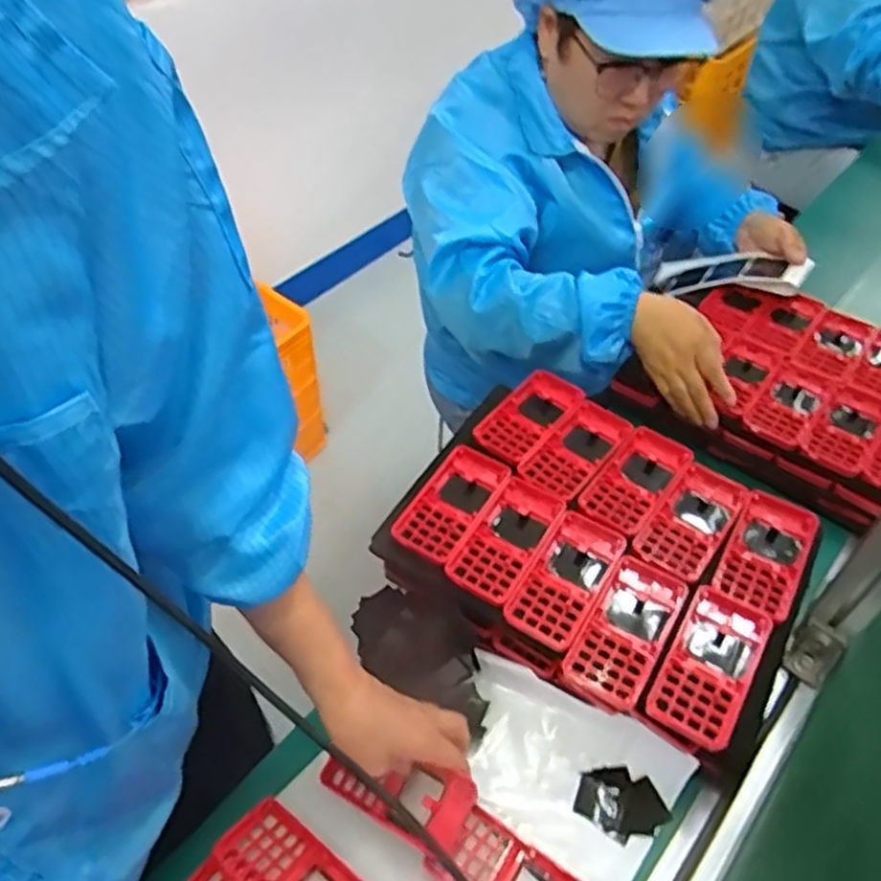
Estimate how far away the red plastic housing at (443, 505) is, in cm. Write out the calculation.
Endpoints: (485, 455), (413, 552)
True size ~ 11.5 cm
Apparent size = sqrt((485 - 413)**2 + (552 - 455)**2) = 121 px
Focal length ~ 720 px
Depth = focal length * true size / apparent size = 720 * 11.5 / 121 = 68.4 cm
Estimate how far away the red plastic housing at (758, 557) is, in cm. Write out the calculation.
Endpoints: (789, 502), (746, 604)
True size ~ 9.9 cm
Apparent size = sqrt((789 - 746)**2 + (604 - 502)**2) = 111 px
Depth = focal length * true size / apparent size = 720 * 9.9 / 111 = 64.2 cm
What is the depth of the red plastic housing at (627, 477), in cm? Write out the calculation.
Endpoints: (667, 438), (601, 522)
True size ~ 10.4 cm
Apparent size = sqrt((667 - 601)**2 + (522 - 438)**2) = 107 px
Depth = focal length * true size / apparent size = 720 * 10.4 / 107 = 70.0 cm
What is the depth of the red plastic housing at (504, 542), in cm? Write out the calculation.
Endpoints: (537, 488), (468, 592)
True size ~ 11.3 cm
Apparent size = sqrt((537 - 468)**2 + (592 - 488)**2) = 125 px
Depth = focal length * true size / apparent size = 720 * 11.3 / 125 = 65.1 cm
